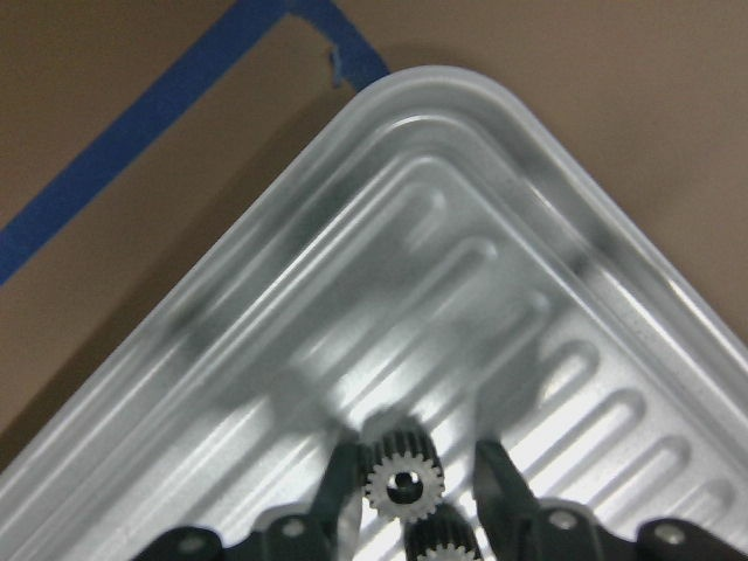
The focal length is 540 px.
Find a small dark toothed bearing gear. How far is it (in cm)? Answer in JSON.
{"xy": [403, 487], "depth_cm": 14.8}
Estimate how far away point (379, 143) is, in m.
0.136
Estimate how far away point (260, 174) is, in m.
0.139
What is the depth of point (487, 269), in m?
0.144
